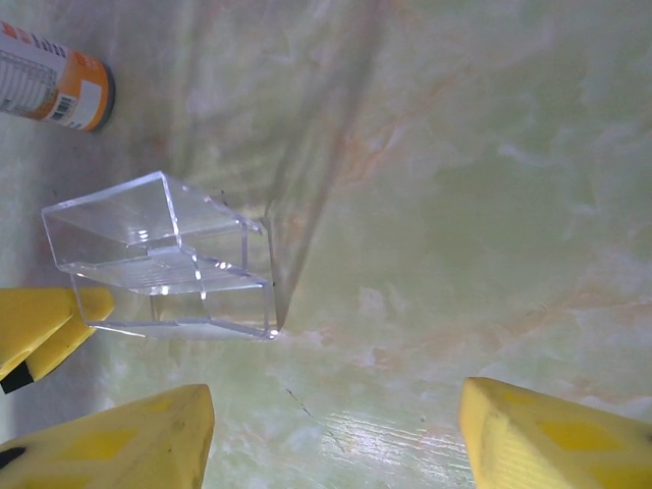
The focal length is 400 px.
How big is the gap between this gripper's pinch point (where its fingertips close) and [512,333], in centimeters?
9.7

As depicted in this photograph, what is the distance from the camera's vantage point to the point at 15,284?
0.361 m

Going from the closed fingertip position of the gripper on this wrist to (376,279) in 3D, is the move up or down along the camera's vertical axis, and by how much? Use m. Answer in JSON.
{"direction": "up", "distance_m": 0.020}

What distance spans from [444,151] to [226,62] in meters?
0.141

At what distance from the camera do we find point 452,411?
0.170 metres

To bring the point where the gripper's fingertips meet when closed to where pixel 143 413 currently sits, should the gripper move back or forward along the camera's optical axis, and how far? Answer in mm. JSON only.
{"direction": "back", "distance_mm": 18}

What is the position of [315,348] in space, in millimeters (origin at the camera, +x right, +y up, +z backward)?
(-7, -53, -203)

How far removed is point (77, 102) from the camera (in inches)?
10.42

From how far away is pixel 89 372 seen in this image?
0.305 meters

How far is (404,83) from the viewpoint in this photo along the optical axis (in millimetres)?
178

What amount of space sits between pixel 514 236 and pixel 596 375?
2.29 inches

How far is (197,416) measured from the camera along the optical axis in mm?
84

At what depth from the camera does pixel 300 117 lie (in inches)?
8.10

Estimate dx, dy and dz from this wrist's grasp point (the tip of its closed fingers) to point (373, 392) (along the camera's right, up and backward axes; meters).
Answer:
(0.019, -0.034, -0.095)

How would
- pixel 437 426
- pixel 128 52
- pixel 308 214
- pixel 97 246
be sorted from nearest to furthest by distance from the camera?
pixel 437 426, pixel 308 214, pixel 128 52, pixel 97 246

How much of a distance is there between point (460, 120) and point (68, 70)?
9.84 inches

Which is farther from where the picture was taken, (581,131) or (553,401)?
(581,131)

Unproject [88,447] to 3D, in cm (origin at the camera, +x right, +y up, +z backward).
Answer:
(-4.2, -3.6, -6.9)

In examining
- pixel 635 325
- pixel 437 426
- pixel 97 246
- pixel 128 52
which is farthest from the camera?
pixel 97 246

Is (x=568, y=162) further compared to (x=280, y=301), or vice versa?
(x=280, y=301)

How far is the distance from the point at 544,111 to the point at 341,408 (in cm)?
15.9

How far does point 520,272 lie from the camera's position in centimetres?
15.6

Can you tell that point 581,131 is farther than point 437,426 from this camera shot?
No

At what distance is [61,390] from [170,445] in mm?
329

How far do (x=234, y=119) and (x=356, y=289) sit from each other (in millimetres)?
121

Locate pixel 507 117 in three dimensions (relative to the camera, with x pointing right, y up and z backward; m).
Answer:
(0.071, 0.051, -0.157)

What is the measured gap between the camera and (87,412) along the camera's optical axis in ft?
1.010
